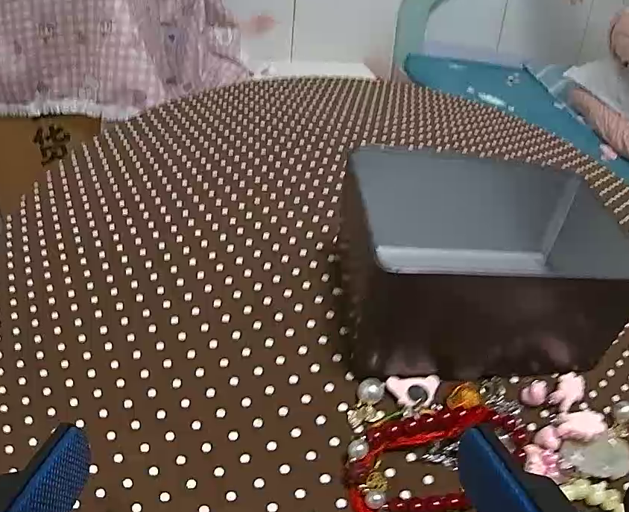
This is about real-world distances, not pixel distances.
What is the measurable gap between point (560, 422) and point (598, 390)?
49mm

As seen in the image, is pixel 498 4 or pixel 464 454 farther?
pixel 498 4

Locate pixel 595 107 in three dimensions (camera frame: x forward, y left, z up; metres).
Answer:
(1.233, -0.917, 0.499)

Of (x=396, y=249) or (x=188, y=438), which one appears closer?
(x=188, y=438)

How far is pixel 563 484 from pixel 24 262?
0.31m

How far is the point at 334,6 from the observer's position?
56.38 inches

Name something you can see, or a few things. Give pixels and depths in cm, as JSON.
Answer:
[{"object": "pink checked cover", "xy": [81, 35], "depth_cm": 75.9}]

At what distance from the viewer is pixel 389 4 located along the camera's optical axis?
1440mm

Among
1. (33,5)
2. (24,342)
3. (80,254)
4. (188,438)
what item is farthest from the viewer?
(33,5)

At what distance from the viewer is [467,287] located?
0.537 ft

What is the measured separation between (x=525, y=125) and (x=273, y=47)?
1.26m

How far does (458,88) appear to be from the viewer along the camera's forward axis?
1.33 meters

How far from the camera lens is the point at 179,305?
0.742 ft

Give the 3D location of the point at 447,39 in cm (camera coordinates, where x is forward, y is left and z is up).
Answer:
(152.5, -50.4, 80.7)

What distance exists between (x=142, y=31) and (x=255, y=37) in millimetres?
728

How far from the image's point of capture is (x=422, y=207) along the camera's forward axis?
0.827ft

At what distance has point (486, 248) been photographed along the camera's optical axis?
274mm

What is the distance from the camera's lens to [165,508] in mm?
146
